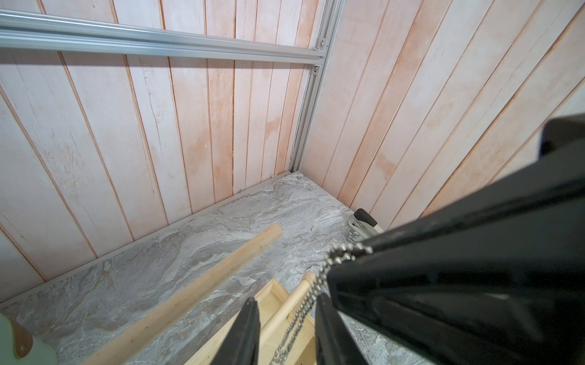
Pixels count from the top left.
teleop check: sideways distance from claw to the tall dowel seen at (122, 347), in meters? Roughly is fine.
My estimate is 0.12 meters to the left.

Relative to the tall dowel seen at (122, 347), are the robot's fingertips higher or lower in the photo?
The robot's fingertips are higher in the photo.

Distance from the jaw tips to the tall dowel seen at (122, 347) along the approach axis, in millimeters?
The tall dowel seen at (122, 347) is 18 millimeters ahead.

